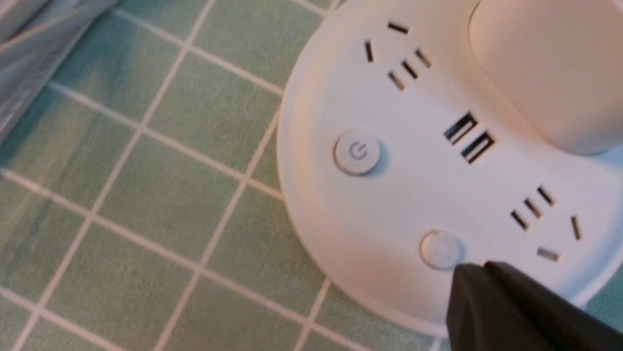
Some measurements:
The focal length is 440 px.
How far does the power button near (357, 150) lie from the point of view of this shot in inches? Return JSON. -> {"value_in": 5.8}
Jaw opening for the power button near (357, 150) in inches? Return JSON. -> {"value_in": 0.6}
